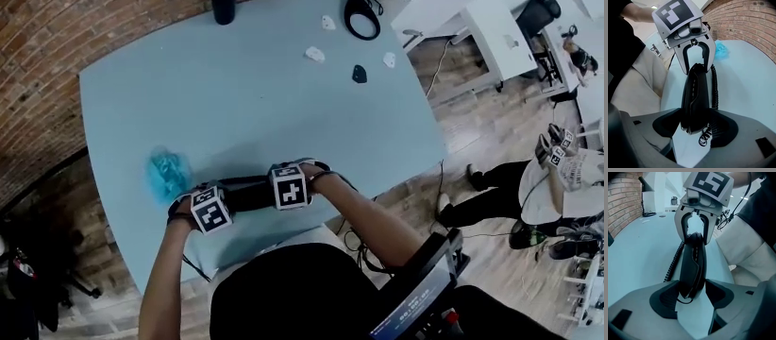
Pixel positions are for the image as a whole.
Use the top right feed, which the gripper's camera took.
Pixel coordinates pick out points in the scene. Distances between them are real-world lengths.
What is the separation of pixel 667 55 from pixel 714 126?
9.870ft

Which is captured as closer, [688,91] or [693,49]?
[688,91]

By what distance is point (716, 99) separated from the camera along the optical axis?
126 mm

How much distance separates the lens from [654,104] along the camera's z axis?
0.159 m

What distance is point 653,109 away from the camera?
148 millimetres

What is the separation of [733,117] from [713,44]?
0.154 m

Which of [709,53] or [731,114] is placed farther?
[709,53]

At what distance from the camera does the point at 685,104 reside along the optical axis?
8.6 cm

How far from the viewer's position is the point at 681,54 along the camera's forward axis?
0.389ft

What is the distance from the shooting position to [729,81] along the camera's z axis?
0.137 meters

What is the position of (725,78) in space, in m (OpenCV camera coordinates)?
(0.114, -0.019, 0.148)

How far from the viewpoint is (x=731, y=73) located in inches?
5.86

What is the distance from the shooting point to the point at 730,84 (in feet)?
0.436

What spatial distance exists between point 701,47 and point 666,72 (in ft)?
0.733

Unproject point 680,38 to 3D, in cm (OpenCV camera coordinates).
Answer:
(-2.8, -10.6, 9.1)

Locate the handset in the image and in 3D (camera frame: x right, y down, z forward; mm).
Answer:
(694, 95), at (5, 23, 94)

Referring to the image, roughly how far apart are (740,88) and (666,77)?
0.327 m

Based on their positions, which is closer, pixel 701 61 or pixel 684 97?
pixel 684 97
